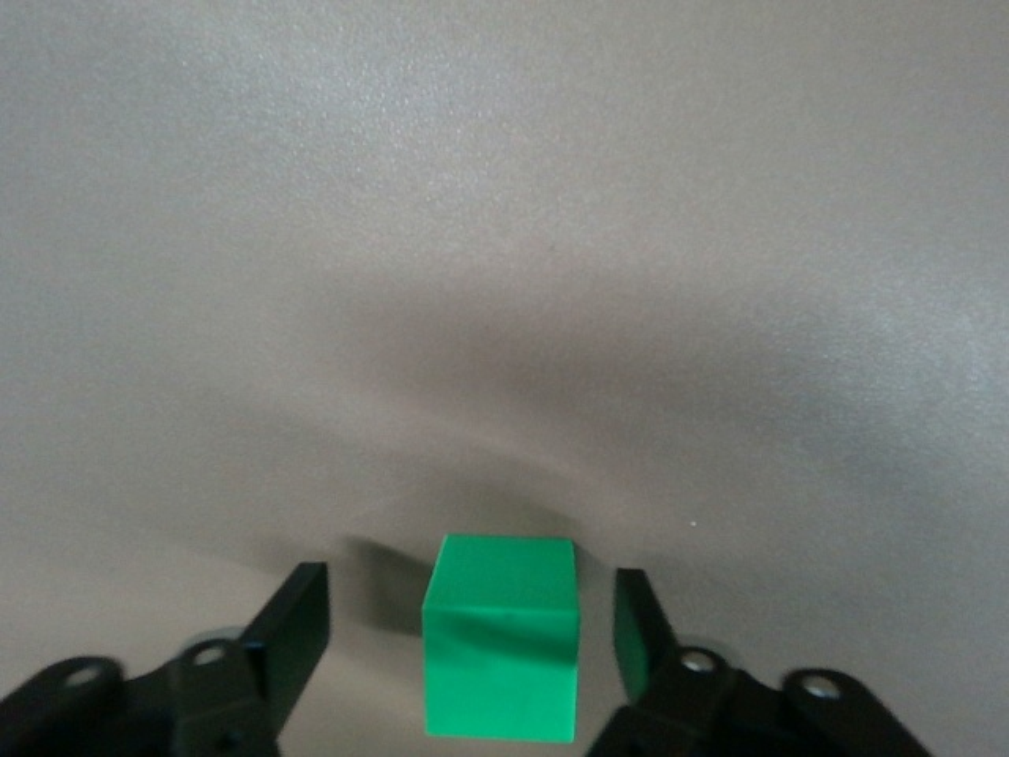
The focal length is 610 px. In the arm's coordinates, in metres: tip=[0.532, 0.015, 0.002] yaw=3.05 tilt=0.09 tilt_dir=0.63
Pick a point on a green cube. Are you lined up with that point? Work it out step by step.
Green cube: at (500, 664)
Where the gripper would land: (471, 616)
Offset right in the picture ≈ 0.010 m
Offset up in the picture ≈ 0.008 m (measured parallel to the ground, though from here the point appears below the landing spot)
Picture right, in the arm's axes = (cos(yaw), sin(yaw)) = (cos(3.05), sin(3.05)) = (-0.996, 0.091)
Picture up, in the arm's axes = (-sin(yaw), cos(yaw)) = (-0.091, -0.996)
Move = offset right × picture right + offset up × picture up = 0.010 × (-0.996, 0.091) + 0.008 × (-0.091, -0.996) = (-0.011, -0.007) m
New position = tip + move = (0.532, 0.015) + (-0.011, -0.007) = (0.521, 0.008) m
Length of the move = √((-0.011)² + (-0.007)²) = 0.013 m
Lined up (within 0.02 m)? 0.013 < 0.02, so yes
